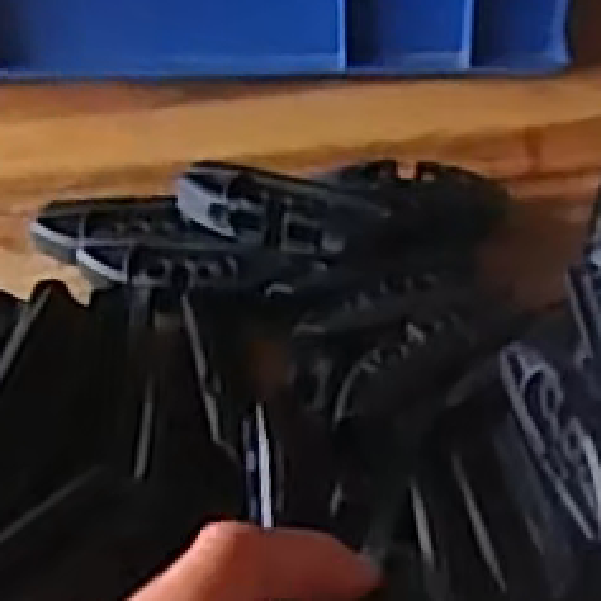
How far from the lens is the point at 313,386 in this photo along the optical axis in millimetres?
437

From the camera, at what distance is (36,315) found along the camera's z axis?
1.465ft

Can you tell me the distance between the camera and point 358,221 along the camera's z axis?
46.7cm

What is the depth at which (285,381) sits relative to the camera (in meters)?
0.439

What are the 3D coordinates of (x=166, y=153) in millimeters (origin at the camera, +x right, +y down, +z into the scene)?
(-52, -57, 551)

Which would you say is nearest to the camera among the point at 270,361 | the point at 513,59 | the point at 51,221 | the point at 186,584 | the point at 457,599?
the point at 186,584

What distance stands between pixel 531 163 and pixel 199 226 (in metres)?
0.141

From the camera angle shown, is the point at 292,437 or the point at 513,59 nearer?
the point at 292,437

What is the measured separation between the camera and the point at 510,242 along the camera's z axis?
49.7 centimetres

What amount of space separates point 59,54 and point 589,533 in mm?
299

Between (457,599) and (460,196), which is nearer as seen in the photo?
(457,599)

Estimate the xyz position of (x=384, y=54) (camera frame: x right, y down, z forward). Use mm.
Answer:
(34, -100, 577)

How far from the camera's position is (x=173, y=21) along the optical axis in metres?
0.561

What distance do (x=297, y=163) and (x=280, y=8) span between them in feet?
0.217

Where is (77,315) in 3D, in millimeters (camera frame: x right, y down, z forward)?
(-70, 5, 451)

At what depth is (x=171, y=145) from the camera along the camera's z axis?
555 millimetres

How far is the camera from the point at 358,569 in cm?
32.8

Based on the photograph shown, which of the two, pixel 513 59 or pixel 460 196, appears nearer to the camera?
pixel 460 196

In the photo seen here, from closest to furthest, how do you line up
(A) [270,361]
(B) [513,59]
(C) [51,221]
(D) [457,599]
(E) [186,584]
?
(E) [186,584]
(D) [457,599]
(A) [270,361]
(C) [51,221]
(B) [513,59]

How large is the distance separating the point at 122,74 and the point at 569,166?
18.2 centimetres

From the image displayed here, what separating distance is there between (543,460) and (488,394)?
0.104ft

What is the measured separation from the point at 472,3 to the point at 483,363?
17.7cm

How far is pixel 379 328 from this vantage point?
1.489 feet
